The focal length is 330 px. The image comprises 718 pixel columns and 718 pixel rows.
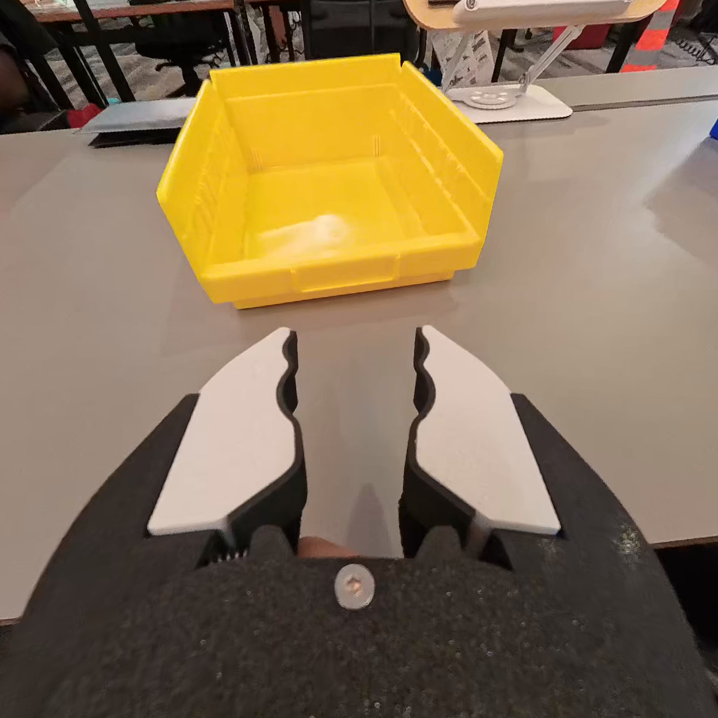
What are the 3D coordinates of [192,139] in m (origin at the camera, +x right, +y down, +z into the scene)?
(-0.129, -0.170, 0.258)

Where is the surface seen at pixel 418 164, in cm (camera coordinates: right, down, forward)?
(6.1, -19.9, 34.0)

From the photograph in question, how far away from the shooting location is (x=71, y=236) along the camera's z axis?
0.355 metres

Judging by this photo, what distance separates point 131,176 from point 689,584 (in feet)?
2.347

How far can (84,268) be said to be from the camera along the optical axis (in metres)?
0.320

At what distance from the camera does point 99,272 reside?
315 mm

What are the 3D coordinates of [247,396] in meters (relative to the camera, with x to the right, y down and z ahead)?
(-0.030, 0.010, 0.091)

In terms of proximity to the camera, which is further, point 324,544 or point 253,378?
point 324,544

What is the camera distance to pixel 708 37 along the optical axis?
2871 millimetres

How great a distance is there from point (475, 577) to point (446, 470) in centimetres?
2.3

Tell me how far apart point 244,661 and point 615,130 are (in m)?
0.669

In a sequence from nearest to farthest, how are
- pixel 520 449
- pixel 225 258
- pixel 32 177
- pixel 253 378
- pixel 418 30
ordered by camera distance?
1. pixel 520 449
2. pixel 253 378
3. pixel 225 258
4. pixel 32 177
5. pixel 418 30

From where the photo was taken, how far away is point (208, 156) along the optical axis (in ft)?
0.937

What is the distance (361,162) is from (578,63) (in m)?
4.000

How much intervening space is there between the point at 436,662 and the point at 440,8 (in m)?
0.584

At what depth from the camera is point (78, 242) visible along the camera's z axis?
0.349 m

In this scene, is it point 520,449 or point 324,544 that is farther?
point 324,544

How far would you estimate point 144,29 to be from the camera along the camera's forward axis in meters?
1.886

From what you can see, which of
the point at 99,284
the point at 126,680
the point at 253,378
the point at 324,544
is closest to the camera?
the point at 126,680

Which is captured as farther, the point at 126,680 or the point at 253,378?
the point at 253,378

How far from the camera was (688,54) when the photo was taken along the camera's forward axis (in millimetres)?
2952

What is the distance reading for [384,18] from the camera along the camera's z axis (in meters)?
1.344

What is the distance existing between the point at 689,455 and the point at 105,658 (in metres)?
0.267
